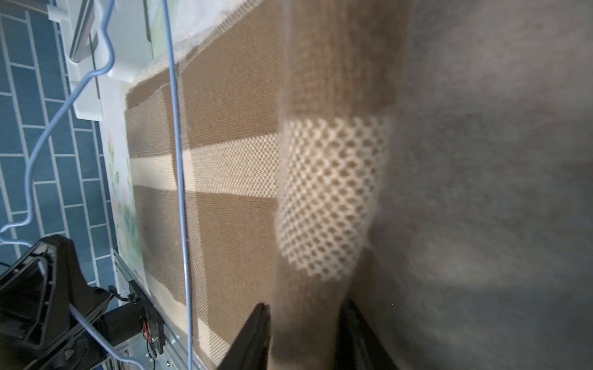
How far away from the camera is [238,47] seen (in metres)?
0.11

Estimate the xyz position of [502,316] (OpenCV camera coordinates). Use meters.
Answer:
(0.063, 0.036, 0.065)

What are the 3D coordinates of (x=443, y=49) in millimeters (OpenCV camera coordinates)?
(43, -40, 62)

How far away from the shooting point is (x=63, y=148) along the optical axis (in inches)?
20.89

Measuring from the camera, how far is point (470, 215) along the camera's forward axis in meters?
0.07

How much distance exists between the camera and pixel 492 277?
2.55 inches

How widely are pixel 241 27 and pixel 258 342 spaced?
134 mm

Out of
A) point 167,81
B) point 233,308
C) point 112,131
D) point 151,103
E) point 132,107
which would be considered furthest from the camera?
point 112,131

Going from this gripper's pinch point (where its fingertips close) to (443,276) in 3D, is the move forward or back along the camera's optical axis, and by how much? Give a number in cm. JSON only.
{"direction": "back", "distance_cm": 2.6}

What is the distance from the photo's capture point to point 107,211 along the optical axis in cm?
61.4

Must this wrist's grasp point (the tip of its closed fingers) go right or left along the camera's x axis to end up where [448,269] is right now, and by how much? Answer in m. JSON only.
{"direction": "right", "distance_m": 0.048}

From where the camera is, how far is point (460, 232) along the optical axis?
0.07m

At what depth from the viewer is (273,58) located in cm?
9.7

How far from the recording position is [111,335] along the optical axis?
34.8 centimetres

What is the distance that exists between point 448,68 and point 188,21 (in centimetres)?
22.8

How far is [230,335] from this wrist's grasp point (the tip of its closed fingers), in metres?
0.09

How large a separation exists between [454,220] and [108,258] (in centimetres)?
86.0

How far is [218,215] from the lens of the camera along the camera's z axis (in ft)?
0.48

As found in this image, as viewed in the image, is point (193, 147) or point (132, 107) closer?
point (193, 147)

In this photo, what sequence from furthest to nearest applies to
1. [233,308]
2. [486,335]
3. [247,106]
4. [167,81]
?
[167,81] > [233,308] > [247,106] > [486,335]

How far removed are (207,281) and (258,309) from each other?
106 millimetres

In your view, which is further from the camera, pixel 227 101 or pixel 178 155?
pixel 178 155

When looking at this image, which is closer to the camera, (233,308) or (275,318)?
(275,318)

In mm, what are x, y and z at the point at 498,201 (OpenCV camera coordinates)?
(59, 3, 62)

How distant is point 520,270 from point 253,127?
0.12 m

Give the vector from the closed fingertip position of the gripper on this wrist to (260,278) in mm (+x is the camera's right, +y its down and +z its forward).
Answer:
(-24, -2, 29)
